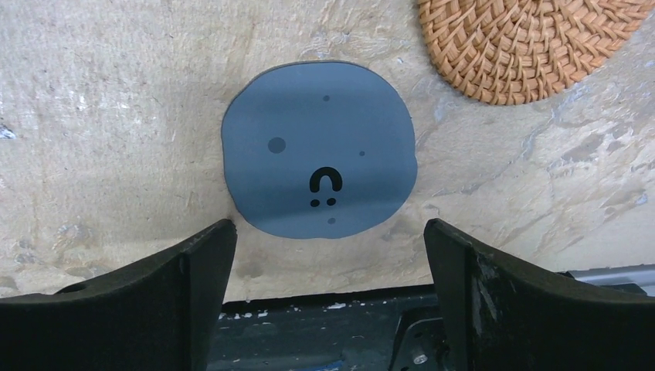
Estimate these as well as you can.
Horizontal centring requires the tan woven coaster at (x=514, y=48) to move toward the left.
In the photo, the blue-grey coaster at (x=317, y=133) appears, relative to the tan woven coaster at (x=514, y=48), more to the left.
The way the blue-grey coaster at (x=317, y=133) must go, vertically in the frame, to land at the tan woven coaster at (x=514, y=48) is up.
